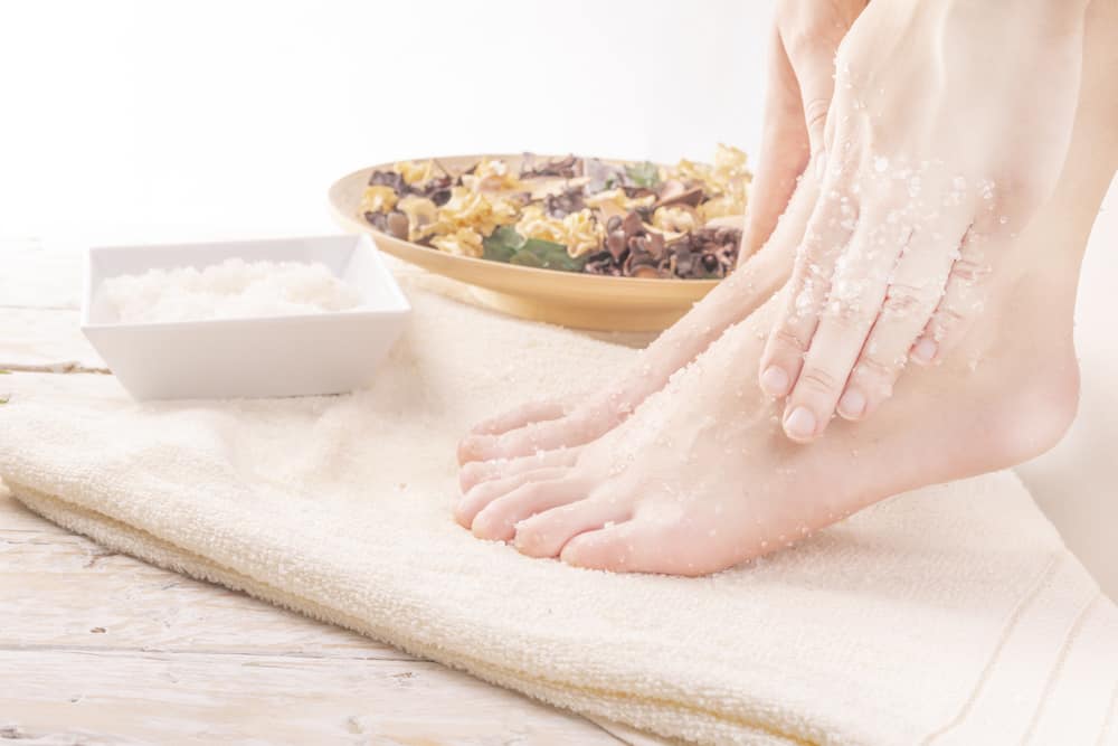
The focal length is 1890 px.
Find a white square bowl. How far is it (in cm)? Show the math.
Pixel: (249, 338)
Endpoints: (84, 331), (406, 320)
Span in pixels = √((406 - 84)² + (331 - 320)²) = 322 px
Actual span ≈ 13.0 cm
Distance from the camera = focal length · actual span / span in pixels = 1890 · 13.0 / 322 = 76.3 cm
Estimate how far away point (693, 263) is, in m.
0.870
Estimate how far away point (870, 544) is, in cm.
69.2
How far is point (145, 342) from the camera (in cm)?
73.4
